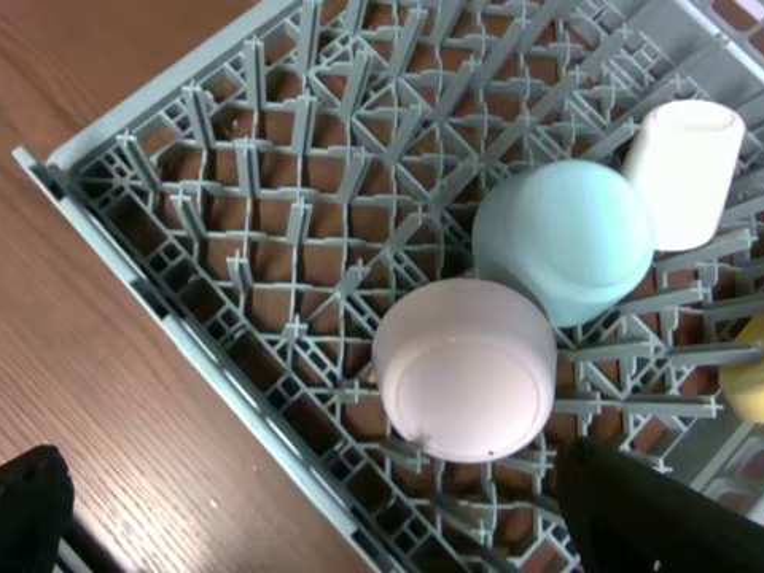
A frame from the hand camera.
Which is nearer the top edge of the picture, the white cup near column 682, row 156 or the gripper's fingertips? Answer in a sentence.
The white cup near column 682, row 156 is nearer the top of the picture than the gripper's fingertips.
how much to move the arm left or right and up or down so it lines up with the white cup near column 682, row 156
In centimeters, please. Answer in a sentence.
Move 24.9 cm to the right and 0.1 cm up.
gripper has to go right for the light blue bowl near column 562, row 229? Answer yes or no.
yes
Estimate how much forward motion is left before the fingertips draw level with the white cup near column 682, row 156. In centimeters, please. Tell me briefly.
Around 27.3 cm to go.
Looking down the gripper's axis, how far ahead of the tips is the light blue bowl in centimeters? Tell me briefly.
24.3 cm more.
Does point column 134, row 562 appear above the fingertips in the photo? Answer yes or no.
No.
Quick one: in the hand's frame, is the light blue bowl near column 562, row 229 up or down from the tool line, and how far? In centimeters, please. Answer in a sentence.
For the arm to point straight at the light blue bowl near column 562, row 229, its up/down shift in gripper coordinates is 4.0 cm down.
